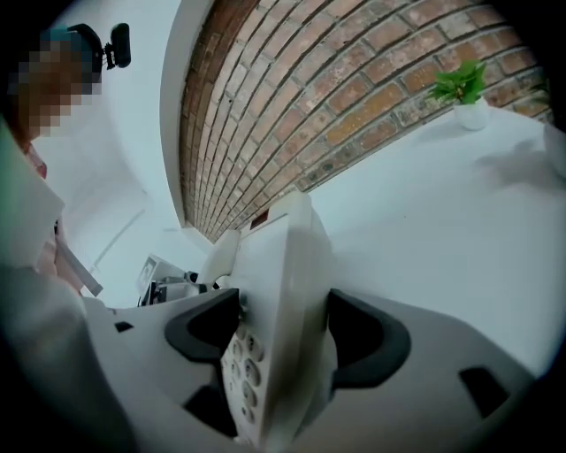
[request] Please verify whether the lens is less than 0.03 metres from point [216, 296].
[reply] no
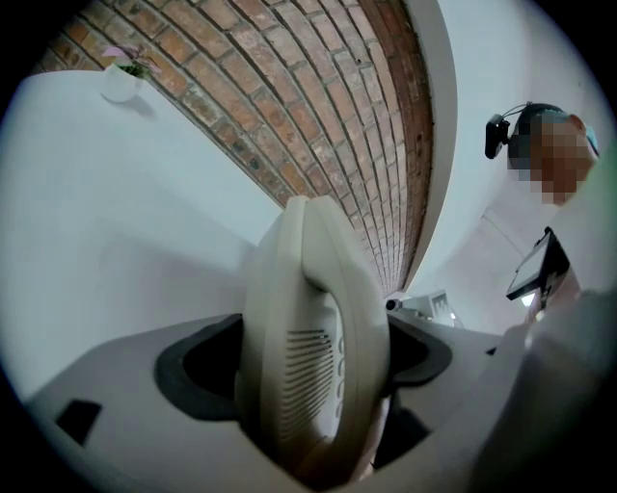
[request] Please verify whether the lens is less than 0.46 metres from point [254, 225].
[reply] yes
